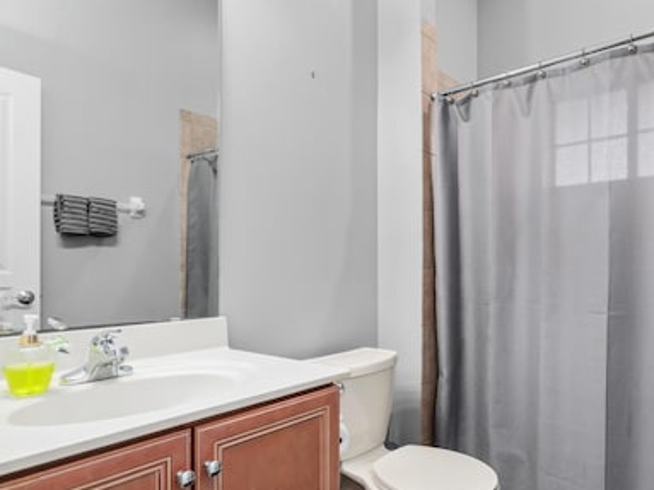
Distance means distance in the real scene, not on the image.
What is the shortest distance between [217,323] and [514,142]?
4.12ft

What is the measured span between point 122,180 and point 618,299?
157 cm

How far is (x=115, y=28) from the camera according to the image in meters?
1.46

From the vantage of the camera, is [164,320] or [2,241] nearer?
[2,241]

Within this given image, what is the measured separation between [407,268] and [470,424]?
70 centimetres

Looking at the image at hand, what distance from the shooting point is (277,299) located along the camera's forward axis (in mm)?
1697

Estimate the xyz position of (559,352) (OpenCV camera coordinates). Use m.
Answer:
(0.83, 0.38, 1.46)

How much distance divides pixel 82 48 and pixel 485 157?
1320mm

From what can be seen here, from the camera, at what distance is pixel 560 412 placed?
1445 mm

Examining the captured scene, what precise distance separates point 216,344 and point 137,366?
266 millimetres

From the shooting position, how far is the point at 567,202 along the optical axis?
1.49m

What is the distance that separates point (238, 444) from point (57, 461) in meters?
0.30

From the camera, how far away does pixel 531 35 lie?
7.02 ft

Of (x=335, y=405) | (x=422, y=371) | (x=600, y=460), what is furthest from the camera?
(x=422, y=371)

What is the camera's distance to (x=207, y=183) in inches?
62.4

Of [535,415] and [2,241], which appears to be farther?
[535,415]

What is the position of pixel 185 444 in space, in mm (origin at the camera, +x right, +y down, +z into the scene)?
(-253, 374, 876)

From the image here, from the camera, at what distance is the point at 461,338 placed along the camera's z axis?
1791mm

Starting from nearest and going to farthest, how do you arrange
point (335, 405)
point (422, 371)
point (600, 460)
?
point (335, 405) < point (600, 460) < point (422, 371)

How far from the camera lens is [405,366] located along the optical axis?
1899 mm

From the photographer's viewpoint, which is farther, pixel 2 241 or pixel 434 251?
pixel 434 251

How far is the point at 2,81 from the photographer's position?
4.16 ft

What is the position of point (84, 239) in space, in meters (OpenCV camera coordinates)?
(-0.62, 0.00, 1.34)
